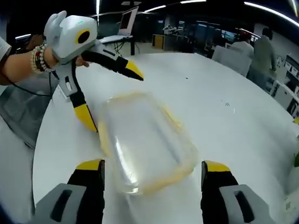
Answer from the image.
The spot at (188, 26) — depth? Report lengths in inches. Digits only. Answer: 156.6
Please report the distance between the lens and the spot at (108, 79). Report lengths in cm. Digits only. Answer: 45.1
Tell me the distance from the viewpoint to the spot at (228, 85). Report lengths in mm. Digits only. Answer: 469
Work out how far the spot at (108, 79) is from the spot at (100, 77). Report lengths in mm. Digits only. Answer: 63
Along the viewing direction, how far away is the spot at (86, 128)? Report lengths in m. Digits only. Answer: 0.249
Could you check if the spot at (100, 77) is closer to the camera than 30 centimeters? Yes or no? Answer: no
